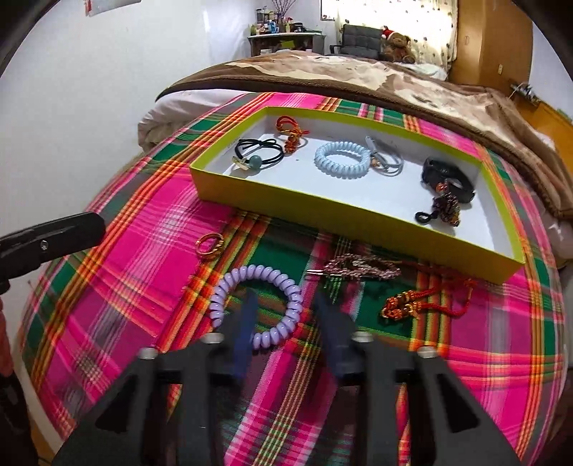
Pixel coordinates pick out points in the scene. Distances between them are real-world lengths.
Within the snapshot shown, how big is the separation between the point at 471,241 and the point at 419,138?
0.13m

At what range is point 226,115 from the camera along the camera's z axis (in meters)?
0.30

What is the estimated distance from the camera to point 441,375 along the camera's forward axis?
0.05 metres

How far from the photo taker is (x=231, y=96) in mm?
488

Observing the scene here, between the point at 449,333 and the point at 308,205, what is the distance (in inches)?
4.98

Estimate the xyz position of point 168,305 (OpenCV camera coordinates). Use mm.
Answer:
(-76, 42, 125)

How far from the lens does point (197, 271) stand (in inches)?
5.53

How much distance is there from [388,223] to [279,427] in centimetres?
13.0

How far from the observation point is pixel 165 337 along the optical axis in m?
0.11

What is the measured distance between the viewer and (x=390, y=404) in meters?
0.04

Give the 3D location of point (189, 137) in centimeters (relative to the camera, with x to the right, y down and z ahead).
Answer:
(-13.3, -14.4, 26.4)

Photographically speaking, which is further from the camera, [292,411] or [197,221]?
[197,221]

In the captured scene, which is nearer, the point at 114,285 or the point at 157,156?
the point at 114,285

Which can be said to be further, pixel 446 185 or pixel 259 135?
pixel 259 135

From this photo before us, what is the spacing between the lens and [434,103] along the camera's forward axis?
0.62 metres

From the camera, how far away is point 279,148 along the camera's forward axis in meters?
0.22

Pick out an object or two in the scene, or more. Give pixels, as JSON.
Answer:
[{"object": "lilac coil band", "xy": [256, 303]}]

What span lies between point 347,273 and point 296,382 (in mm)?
68
